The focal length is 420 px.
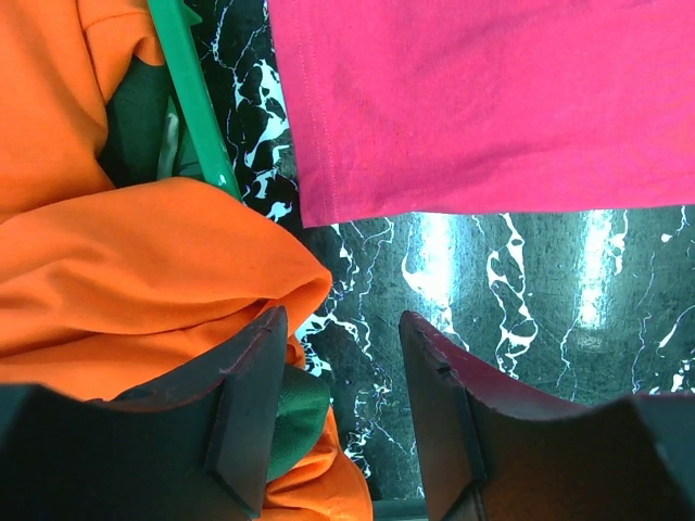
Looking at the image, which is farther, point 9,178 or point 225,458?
point 9,178

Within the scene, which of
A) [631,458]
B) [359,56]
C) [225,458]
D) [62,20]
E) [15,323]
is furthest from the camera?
[359,56]

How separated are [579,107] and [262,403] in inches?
9.48

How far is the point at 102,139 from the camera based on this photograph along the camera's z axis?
7.98 inches

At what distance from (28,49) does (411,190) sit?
0.187 meters

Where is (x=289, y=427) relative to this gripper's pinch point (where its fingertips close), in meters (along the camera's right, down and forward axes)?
(-0.025, 0.054, 0.041)

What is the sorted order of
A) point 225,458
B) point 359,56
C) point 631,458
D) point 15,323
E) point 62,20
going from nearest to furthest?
point 631,458 → point 225,458 → point 15,323 → point 62,20 → point 359,56

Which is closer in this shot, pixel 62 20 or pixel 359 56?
pixel 62 20

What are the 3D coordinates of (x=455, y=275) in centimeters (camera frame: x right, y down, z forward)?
(6.9, 0.7, 27.3)

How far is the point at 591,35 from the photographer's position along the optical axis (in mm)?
232

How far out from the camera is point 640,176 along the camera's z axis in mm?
253

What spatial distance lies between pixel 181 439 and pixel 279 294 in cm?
11.0

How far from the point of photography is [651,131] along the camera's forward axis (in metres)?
0.246

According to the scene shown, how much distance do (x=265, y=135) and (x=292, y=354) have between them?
0.430ft

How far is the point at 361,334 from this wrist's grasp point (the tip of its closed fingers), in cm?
13.7

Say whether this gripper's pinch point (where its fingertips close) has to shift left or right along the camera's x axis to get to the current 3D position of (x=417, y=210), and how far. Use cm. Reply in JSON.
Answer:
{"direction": "right", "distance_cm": 4.2}

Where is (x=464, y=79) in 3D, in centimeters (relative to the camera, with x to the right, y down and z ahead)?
(6.5, -10.4, 23.7)

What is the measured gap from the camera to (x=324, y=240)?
0.264 metres

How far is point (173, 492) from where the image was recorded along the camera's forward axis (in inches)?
2.40

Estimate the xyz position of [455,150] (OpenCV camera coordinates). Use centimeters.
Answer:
(6.2, -6.7, 24.6)

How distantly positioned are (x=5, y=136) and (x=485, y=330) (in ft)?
0.911

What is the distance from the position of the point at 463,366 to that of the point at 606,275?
0.769ft

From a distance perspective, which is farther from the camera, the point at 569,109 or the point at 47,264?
the point at 569,109

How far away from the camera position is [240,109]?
241mm

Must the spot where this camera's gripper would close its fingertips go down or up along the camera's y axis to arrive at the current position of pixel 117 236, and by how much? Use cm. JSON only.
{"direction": "up", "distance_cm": 3.1}

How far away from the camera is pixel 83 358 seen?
6.05 inches

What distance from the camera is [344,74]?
234 mm
